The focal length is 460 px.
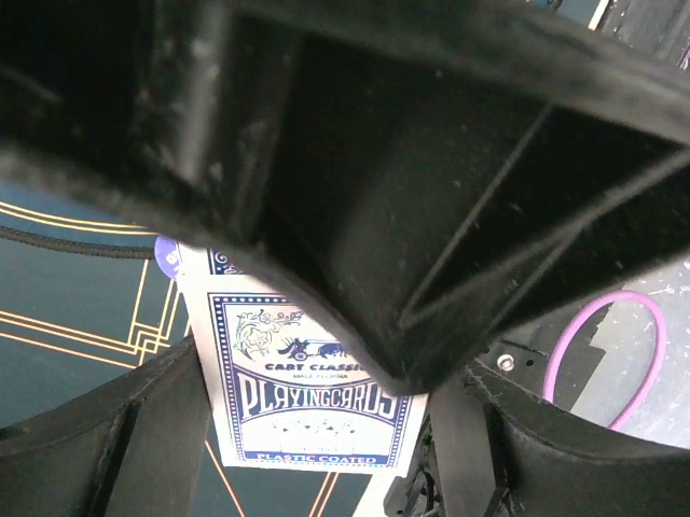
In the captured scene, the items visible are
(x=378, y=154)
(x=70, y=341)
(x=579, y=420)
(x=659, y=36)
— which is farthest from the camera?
(x=70, y=341)

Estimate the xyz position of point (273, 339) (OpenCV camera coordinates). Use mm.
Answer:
(-18, 20, 115)

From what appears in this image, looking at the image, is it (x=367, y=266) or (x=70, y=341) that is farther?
(x=70, y=341)

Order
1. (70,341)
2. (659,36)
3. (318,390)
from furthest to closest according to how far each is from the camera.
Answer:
(70,341) > (659,36) > (318,390)

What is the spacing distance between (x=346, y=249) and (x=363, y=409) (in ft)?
0.282

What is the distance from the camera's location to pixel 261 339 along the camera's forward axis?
11.5cm

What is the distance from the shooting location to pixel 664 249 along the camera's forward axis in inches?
2.38

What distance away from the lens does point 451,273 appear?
67 millimetres

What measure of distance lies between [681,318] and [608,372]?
0.234 feet

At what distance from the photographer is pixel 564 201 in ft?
0.174

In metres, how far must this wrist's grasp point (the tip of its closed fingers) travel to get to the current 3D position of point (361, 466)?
0.047

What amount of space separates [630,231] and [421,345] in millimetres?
38

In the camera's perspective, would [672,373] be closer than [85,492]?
No

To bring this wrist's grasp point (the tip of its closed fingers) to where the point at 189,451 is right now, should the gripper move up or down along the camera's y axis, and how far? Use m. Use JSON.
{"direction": "down", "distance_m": 0.022}

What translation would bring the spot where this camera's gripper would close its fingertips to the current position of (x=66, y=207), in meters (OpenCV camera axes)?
(-0.179, -0.060, 0.160)

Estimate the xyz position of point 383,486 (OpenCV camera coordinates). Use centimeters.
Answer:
(3.5, 20.9, 42.0)

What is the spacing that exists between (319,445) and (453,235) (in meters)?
0.106

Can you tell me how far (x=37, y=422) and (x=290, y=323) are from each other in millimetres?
53

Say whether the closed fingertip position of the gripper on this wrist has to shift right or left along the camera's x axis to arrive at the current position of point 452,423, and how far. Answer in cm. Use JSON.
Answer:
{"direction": "right", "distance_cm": 3.2}

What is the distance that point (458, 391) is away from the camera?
0.101m

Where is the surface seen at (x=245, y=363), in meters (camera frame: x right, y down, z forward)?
(-0.026, 0.027, 0.120)

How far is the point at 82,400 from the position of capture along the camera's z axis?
8.8 centimetres

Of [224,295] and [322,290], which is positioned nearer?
[322,290]

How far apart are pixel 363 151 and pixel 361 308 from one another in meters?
0.027

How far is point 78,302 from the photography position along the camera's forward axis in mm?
337

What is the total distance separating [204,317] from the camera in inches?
4.32

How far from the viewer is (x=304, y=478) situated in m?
0.411
